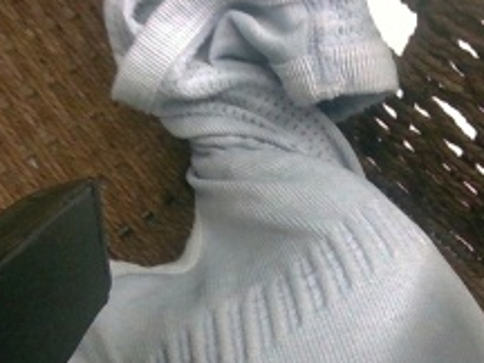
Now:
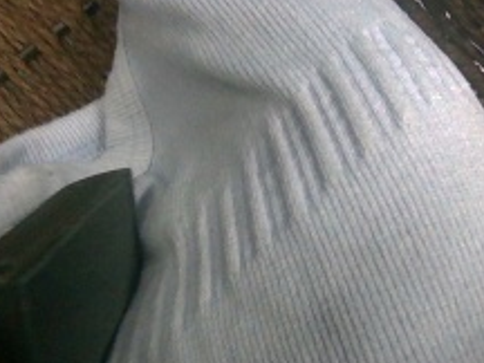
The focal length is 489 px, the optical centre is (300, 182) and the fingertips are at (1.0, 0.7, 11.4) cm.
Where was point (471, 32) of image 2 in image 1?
[442, 210]
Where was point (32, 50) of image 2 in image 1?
[127, 229]
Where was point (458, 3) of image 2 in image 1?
[429, 191]
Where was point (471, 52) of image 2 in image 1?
[445, 224]
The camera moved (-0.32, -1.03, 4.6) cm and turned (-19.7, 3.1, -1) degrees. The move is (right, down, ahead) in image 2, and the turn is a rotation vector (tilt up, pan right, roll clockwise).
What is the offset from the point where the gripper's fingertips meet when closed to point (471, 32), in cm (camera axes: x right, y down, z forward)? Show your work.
Match in image 1: (442, 210)
Lens distortion: small
Corrected for the turn = (442, 210) rotated by (19.7, -3.1, 1) degrees = (419, 41)
Disparity in x = 419 - 471 = -52 px
Pixels from centre = 419 - 300 = 119 px
Depth = (focal length × move right - pixels from centre × move ahead) / disparity = (489 × (-0.32) - 119 × 4.6) / (-52) = (-156.48 - 547.4) / (-52) = -703.88 / (-52) = 13.5 cm
Right of the camera = (x - centre x) × depth / focal length = (471 - 300) × 13.5 / 489 = 4.7 cm
Down from the camera = (y - centre y) × depth / focal length = (32 - 182) × 13.5 / 489 = -4.1 cm
Offset = (right, down, depth) - fingertips = (4.7, -4.1, 13.5) - (1.0, 0.7, 11.4) = (3.7, -4.8, 2.1) cm
Is that point where the fingertips would close? no
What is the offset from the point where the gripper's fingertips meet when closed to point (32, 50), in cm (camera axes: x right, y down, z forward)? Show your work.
Match in image 1: (127, 229)
Lens distortion: small
Corrected for the turn = (127, 229) rotated by (19.7, -3.1, 1) degrees = (92, 54)
Disparity in x = 92 - 32 = 60 px
Pixels from centre = 92 - 300 = -208 px
Depth = (focal length × move right - pixels from centre × move ahead) / disparity = (489 × (-0.32) - (-208) × 4.6) / 60 = (-156.48 - (-956.8)) / 60 = 800.32 / 60 = 13.3 cm
Right of the camera = (x - centre x) × depth / focal length = (32 - 300) × 13.3 / 489 = -7.3 cm
Down from the camera = (y - centre y) × depth / focal length = (50 - 182) × 13.3 / 489 = -3.6 cm
Offset = (right, down, depth) - fingertips = (-7.3, -3.6, 13.3) - (1.0, 0.7, 11.4) = (-8.3, -4.3, 1.9) cm
Is that point where the fingertips would close? no
